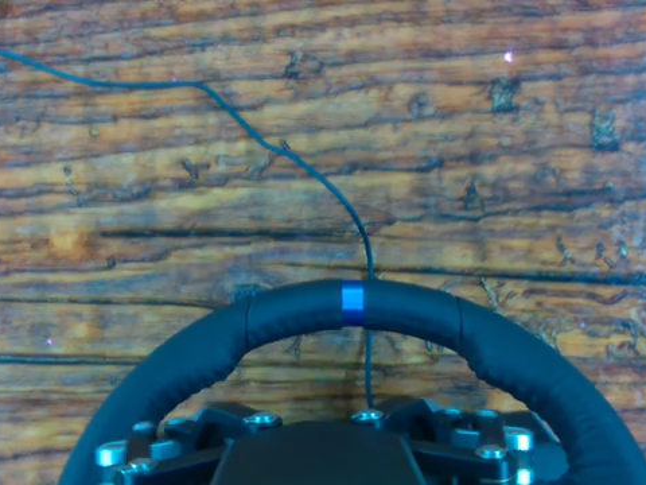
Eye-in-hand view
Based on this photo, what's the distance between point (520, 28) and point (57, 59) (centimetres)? 33.9
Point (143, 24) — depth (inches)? 17.6
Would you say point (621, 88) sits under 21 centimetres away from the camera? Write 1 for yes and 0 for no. 0
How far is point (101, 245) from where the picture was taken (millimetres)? 447
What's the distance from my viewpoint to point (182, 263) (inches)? 17.7
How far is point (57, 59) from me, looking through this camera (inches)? 17.5
